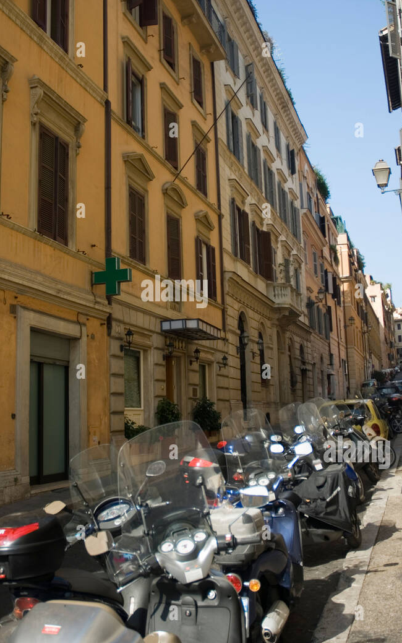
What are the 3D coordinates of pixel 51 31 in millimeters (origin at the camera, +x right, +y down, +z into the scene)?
(-2838, -5490, 12379)

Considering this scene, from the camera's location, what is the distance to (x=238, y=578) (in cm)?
384

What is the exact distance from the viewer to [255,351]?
83.6 ft

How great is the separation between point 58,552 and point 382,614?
266cm

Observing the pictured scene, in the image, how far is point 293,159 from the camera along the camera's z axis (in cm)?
3801

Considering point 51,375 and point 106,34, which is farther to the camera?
point 106,34

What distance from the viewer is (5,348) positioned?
9997mm

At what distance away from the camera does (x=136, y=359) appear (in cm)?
1528

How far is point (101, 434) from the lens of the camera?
12.8 m

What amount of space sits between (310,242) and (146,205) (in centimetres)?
2808

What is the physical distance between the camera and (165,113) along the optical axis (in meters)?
18.3

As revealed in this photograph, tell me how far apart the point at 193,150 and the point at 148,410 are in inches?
350

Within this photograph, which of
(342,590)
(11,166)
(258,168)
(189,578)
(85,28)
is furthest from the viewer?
(258,168)

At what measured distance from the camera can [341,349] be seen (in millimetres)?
55996

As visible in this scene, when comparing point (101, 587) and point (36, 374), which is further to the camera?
point (36, 374)

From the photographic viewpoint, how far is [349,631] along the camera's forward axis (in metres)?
4.45

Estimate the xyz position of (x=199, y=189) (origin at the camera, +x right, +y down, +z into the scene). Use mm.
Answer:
(-52, -4096, 20430)

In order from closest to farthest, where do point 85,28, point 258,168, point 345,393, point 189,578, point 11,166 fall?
point 189,578
point 11,166
point 85,28
point 258,168
point 345,393

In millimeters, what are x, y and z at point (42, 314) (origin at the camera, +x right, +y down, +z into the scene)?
(-2671, -116, 11057)

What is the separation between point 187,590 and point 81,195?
10.5 metres

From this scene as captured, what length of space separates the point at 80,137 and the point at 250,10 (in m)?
17.2

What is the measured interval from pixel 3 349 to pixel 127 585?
6.80m
